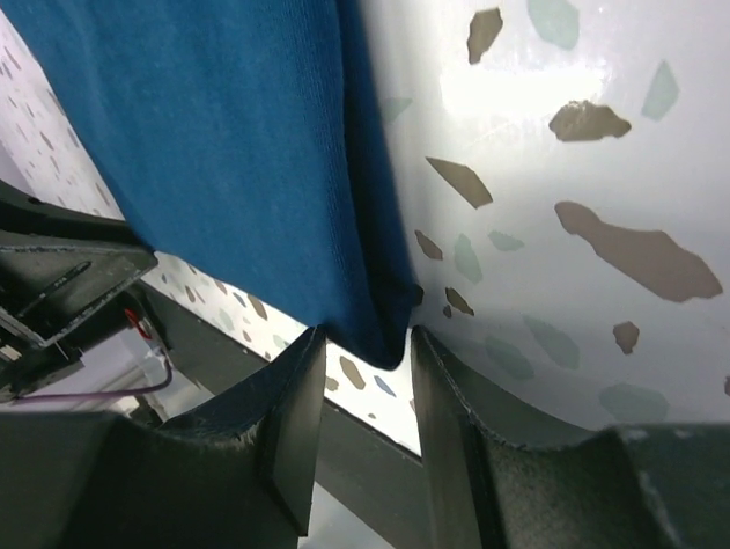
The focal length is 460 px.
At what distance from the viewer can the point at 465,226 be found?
111 millimetres

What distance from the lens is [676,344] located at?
8.8 cm

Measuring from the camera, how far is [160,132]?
17.9 cm

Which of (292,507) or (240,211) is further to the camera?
(240,211)

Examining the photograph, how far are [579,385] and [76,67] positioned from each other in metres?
0.243

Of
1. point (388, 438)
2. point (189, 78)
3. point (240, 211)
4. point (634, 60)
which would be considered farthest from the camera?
point (388, 438)

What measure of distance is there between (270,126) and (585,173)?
0.269 ft

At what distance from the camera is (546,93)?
81 millimetres

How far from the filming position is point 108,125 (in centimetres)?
20.9

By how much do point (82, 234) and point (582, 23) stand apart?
0.293m

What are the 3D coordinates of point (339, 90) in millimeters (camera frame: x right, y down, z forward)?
(-6, -44, 110)

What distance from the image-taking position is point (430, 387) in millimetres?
100

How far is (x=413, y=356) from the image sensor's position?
0.142m

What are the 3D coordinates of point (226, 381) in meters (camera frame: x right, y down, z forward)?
(-0.114, 0.088, 0.374)

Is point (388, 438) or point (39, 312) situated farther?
point (39, 312)

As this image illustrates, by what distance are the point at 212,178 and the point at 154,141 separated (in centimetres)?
4.0

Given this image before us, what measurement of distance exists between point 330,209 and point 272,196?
27mm

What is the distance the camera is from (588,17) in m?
0.070

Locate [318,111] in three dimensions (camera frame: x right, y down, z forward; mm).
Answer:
(-11, -40, 112)

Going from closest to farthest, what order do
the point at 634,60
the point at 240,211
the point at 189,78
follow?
1. the point at 634,60
2. the point at 189,78
3. the point at 240,211

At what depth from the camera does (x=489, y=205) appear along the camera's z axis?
0.102m

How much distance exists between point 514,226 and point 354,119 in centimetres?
4.9

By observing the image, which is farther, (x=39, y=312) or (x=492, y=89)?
(x=39, y=312)
